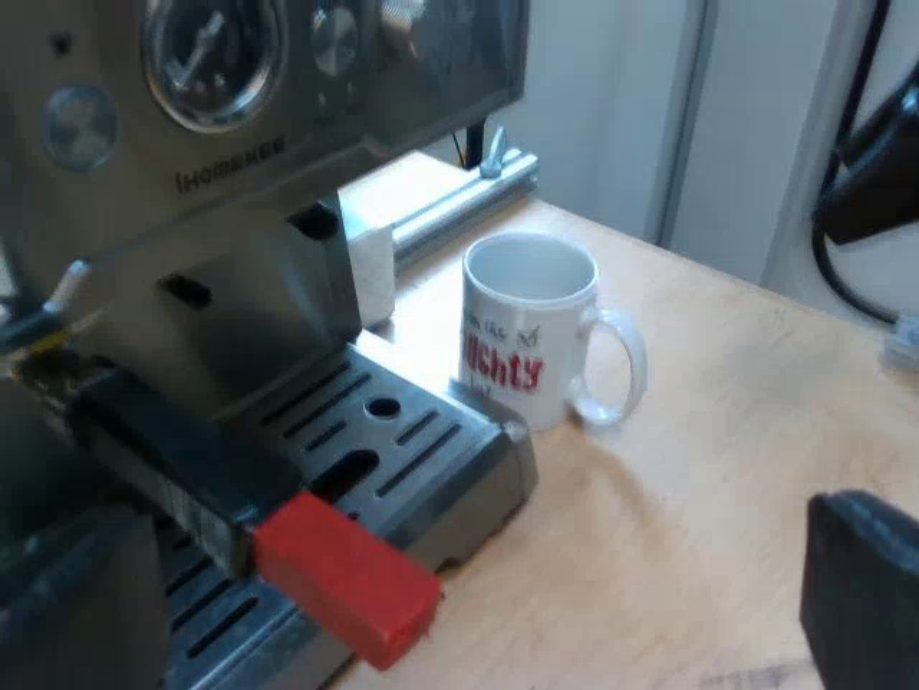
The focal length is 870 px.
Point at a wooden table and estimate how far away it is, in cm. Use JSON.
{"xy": [718, 503], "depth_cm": 50.1}
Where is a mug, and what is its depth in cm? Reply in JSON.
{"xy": [526, 328], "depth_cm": 48.6}
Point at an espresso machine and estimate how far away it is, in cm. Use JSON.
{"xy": [216, 157], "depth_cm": 24.1}
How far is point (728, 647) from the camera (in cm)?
42.7
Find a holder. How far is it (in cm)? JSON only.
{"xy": [187, 475], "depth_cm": 22.4}
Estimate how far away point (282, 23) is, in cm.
24.1
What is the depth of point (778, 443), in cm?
54.3
